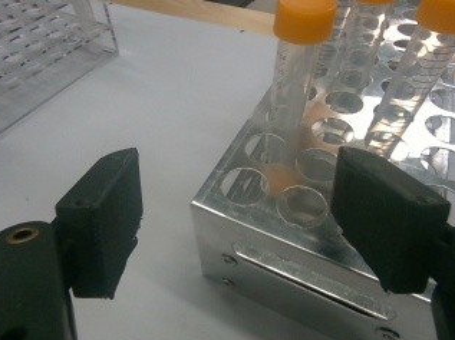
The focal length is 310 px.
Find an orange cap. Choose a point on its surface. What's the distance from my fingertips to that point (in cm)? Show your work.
Where the fingertips would meet: pixel (239, 190), depth: about 11.2 cm
Orange cap: pixel (305, 17), depth: about 10.5 cm
Forward = object depth - fingertip depth = 10.5 - 11.2 = -0.7 cm
Right of the fingertips: about 2.2 cm
Down from the fingertips: about -5.9 cm
Straight-line distance = sqrt(forward^2 + right^2 + down^2) = sqrt((-0.7)^2 + 2.2^2 + (-5.9)^2) = 6.3 cm
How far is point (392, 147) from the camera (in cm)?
13.7
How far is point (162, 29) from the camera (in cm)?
37.3
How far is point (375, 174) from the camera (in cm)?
8.2
